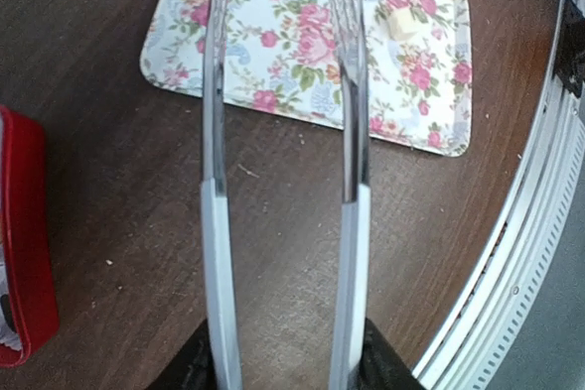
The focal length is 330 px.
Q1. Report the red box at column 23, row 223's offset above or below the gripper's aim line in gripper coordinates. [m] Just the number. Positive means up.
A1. -0.026

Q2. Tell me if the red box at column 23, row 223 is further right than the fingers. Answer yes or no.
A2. No

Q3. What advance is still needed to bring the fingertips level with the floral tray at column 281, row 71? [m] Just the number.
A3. 0.207

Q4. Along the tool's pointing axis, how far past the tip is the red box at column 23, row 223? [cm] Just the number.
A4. 8.2

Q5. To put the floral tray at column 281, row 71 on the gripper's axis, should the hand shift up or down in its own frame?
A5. up

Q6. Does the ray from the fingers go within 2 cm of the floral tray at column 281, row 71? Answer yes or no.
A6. No

